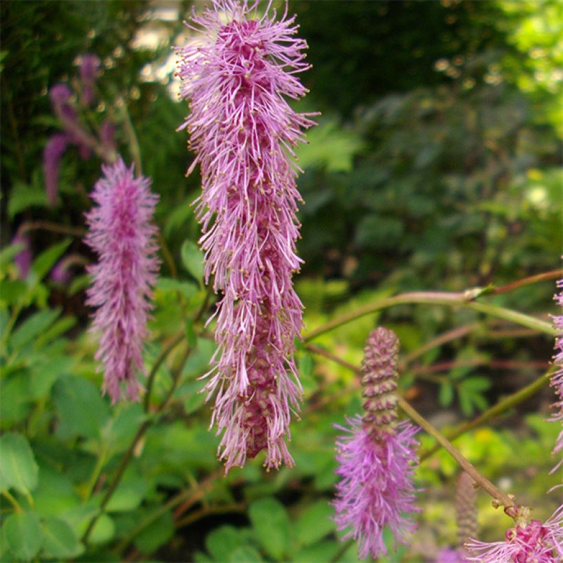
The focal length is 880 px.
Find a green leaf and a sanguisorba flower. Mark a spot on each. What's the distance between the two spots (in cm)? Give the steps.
Green leaf: pixel (79, 408), depth: about 36.0 cm
Sanguisorba flower: pixel (122, 274), depth: about 29.3 cm
Difference across the image: about 6.2 cm
Depth difference = 36.0 - 29.3 = 6.7 cm
Distance = sqrt(difference across the image^2 + depth difference^2) = sqrt(6.2^2 + 6.7^2) = 9.1 cm
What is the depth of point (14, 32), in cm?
41.0
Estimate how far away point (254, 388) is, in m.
0.24
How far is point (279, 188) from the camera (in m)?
0.23
